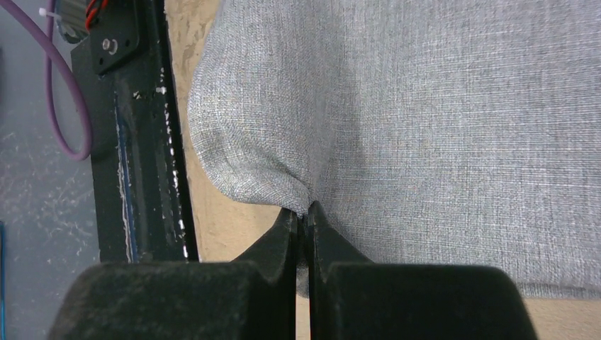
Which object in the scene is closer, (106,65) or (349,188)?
(349,188)

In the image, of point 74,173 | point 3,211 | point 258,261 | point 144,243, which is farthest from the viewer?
point 3,211

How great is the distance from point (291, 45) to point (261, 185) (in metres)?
0.07

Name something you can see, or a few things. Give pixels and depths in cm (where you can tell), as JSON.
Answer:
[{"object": "cloth", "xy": [425, 127], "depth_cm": 14.5}, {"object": "purple cable", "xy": [67, 106]}]

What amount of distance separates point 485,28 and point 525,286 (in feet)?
0.37

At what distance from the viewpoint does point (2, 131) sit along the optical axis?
0.40 m

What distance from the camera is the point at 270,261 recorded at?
77 mm

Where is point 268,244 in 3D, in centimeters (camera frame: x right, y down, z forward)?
(-1.1, 2.0, 9.1)

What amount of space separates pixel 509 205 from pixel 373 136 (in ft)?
0.22

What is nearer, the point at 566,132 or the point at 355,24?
the point at 566,132

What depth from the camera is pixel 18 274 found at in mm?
363

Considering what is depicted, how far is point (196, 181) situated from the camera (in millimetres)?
231

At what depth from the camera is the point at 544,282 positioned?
0.397 feet

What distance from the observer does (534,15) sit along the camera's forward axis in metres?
0.13

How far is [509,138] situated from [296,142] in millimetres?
91

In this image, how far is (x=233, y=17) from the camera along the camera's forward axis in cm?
14.5

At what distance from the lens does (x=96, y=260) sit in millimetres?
284

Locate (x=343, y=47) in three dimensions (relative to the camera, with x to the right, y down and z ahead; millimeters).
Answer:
(20, -69, 164)
